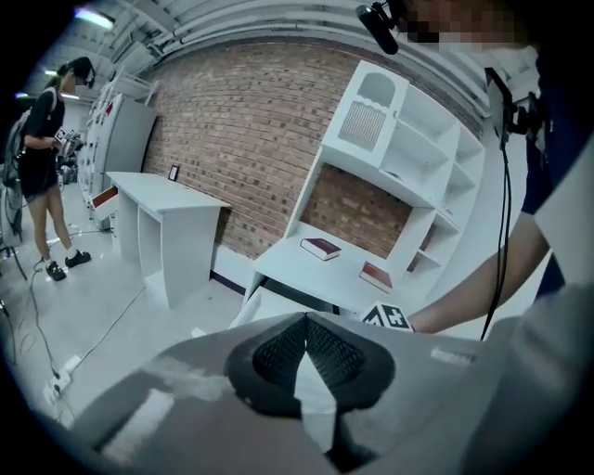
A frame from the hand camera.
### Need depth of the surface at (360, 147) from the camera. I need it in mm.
Somewhere near 556 mm.

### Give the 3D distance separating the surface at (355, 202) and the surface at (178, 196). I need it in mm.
Somewhere around 1199 mm.

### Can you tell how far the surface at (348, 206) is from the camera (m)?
0.929 m from the camera.

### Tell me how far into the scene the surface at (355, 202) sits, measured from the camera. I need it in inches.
I'd say 36.0 in.

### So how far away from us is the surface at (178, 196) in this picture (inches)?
Depth: 29.0 in.

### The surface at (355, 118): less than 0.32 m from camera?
no

